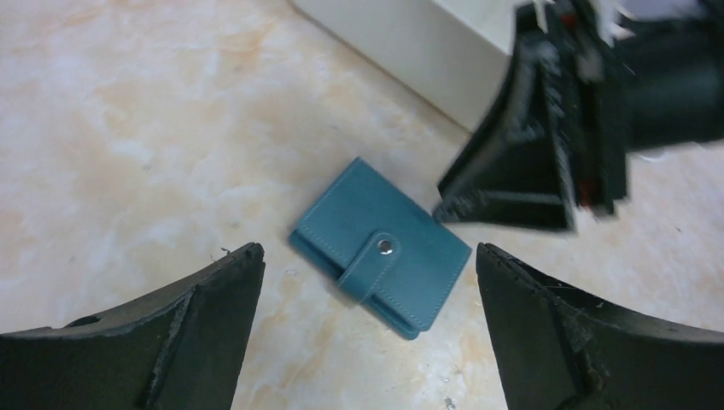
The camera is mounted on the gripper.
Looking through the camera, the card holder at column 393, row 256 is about 233 mm away.
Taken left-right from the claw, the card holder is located 16 mm to the right.
